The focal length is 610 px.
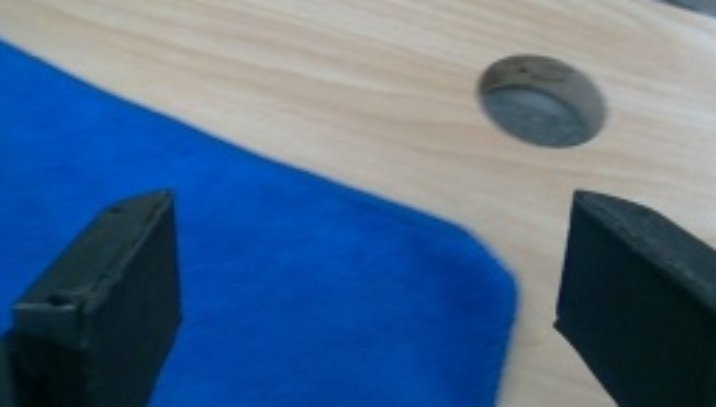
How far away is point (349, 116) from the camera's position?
230 millimetres

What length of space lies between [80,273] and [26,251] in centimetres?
13.3

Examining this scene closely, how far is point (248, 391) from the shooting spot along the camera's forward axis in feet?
0.55

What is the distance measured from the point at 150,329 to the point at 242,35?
189 millimetres

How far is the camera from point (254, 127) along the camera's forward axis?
0.22 meters

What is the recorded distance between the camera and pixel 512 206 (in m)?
0.21

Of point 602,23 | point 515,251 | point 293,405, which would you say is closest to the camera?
point 293,405

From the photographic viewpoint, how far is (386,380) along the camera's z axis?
172mm

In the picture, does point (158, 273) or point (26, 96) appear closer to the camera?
point (158, 273)

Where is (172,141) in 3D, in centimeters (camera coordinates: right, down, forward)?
(-6.7, -2.2, 21.5)

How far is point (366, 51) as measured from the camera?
25.0cm

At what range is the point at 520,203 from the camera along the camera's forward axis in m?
0.21

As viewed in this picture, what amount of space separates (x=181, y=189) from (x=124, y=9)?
10.3 centimetres

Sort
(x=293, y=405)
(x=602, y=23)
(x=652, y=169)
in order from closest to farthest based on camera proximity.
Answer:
(x=293, y=405), (x=652, y=169), (x=602, y=23)

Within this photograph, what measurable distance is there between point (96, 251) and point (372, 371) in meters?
0.11

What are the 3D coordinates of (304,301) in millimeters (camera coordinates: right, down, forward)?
(-16, 29, 184)

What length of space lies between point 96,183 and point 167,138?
0.096ft

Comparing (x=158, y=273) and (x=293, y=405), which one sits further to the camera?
(x=293, y=405)

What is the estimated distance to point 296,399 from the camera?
167 mm

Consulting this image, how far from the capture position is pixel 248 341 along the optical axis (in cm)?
17.6

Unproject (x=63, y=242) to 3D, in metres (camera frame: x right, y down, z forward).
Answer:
(-0.093, 0.012, 0.187)

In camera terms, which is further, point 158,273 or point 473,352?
point 473,352
